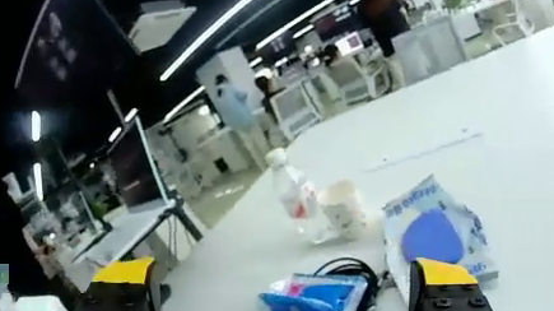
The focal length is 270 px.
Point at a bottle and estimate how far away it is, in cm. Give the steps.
Position in the image: (296, 191)
Edge pixels: (283, 204), (313, 186)
Size in the image = √((313 − 283)² + (204 − 186)²) = 35 px
Real size ≈ 5.8 cm
Distance = focal length × real size ÷ size in the image = 270 × 5.8 ÷ 35 = 44.7 cm
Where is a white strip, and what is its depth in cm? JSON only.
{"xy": [168, 73], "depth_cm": 515.7}
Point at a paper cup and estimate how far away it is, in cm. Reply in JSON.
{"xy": [341, 204], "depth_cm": 37.7}
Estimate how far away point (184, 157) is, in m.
5.074
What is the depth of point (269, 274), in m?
0.430
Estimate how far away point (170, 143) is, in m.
5.054
